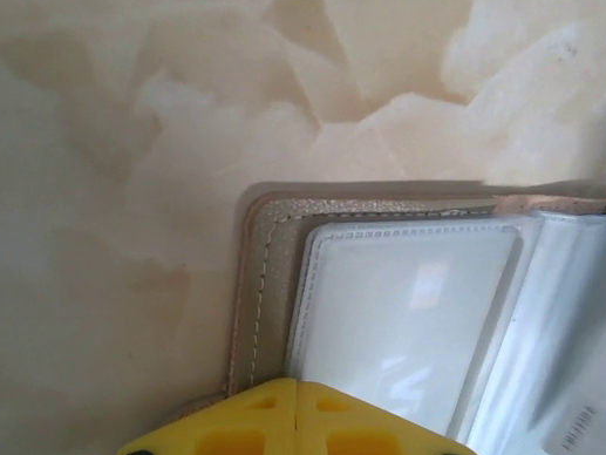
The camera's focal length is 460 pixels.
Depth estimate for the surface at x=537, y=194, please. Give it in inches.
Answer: Depth: 4.6 inches.
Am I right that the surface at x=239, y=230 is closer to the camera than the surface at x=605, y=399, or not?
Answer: Yep.
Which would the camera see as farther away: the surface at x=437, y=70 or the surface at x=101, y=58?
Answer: The farther one is the surface at x=437, y=70.
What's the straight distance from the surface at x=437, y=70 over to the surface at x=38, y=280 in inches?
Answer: approx 3.0 inches
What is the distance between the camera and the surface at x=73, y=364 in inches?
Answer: Looks like 2.9 inches.
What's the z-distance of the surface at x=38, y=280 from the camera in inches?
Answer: It's roughly 2.6 inches from the lens.
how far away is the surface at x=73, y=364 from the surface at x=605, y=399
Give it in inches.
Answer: Approximately 5.3 inches.
